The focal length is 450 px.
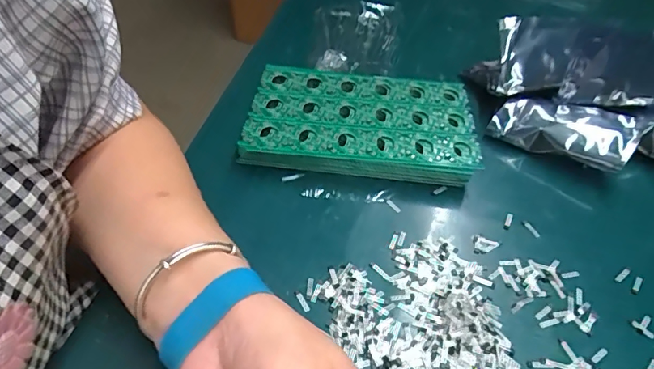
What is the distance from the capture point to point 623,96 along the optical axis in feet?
1.447

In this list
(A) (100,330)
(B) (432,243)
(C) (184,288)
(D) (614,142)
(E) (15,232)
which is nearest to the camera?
(E) (15,232)

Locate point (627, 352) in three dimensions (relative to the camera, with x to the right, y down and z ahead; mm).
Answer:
(204, 114, 306)

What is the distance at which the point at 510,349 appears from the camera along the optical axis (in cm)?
30.5

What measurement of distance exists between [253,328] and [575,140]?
0.341 m

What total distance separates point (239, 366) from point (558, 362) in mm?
217

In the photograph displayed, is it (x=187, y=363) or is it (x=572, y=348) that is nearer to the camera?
(x=187, y=363)

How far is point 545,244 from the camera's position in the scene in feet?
1.200

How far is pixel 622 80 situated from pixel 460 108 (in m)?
0.163

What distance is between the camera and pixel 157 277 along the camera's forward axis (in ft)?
0.788

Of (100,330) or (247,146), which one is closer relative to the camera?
(100,330)

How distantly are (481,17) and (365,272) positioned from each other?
15.81 inches

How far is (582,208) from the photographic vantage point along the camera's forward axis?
16.82 inches

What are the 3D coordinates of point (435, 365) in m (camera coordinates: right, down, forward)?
(0.070, 0.118, 0.296)

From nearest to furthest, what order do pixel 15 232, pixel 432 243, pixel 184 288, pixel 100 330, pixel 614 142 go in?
pixel 15 232
pixel 184 288
pixel 100 330
pixel 432 243
pixel 614 142

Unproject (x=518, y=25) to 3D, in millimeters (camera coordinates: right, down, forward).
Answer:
(184, -153, 431)

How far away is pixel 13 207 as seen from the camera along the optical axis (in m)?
0.202

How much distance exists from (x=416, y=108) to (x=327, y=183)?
0.116 m

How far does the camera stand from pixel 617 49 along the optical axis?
41.4 cm

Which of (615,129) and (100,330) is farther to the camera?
(615,129)

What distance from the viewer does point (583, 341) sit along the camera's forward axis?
31.1 cm

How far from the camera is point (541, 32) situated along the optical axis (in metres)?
0.448

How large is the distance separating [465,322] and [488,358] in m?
0.026
